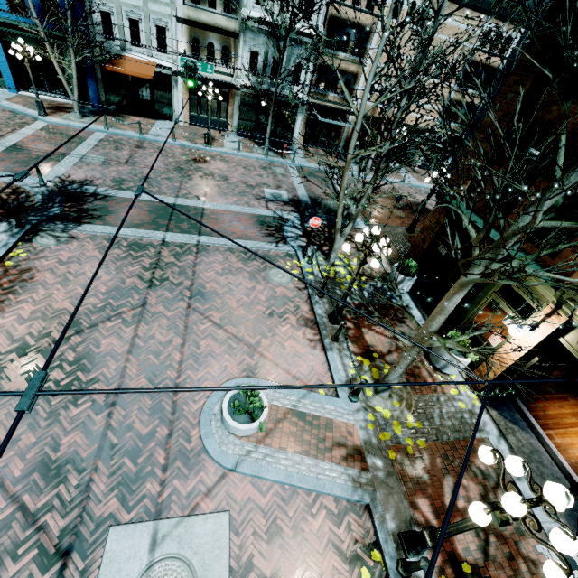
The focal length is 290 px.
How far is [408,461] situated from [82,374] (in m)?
8.10

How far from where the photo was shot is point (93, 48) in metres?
11.8

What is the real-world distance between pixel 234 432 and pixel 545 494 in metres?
5.18

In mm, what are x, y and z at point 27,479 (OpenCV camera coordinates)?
(-4817, 3502, 5324)

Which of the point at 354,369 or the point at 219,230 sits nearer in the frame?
the point at 354,369

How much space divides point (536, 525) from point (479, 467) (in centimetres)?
433

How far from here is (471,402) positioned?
28.3 ft

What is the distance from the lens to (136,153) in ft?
55.6

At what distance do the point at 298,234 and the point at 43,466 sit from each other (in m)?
11.6

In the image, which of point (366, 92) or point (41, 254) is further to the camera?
point (41, 254)

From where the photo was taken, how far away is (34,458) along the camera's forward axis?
5.57 meters

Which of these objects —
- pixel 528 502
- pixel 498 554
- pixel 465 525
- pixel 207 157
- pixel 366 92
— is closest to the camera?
pixel 528 502

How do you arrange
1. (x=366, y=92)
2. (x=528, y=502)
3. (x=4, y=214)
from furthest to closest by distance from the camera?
(x=4, y=214) → (x=366, y=92) → (x=528, y=502)

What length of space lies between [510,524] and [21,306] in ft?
37.5

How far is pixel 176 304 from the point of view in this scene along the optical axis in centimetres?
914

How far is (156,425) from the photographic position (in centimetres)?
645

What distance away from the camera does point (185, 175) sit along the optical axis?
16188mm

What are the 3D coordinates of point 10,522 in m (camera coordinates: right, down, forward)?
(-4.70, 3.94, 4.88)

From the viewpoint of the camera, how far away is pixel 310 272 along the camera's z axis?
1171cm

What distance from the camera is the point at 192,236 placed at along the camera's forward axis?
39.5ft

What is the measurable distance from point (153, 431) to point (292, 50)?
24568 millimetres

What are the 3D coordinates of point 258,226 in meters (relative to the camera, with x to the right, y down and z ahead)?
(-1.44, -3.00, 13.80)
